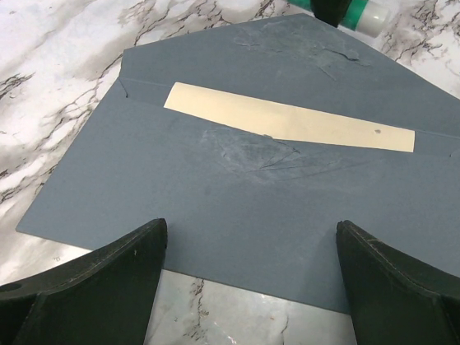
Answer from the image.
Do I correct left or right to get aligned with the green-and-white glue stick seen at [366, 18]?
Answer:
right
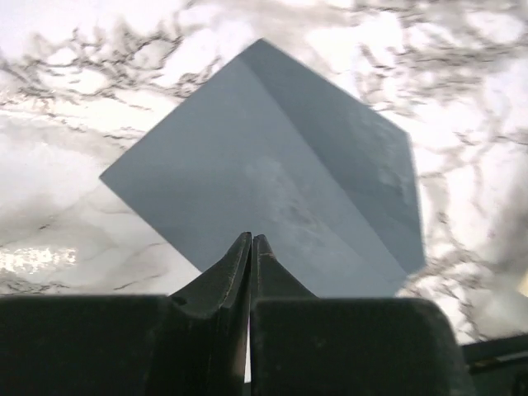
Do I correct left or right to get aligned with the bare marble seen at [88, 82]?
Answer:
left
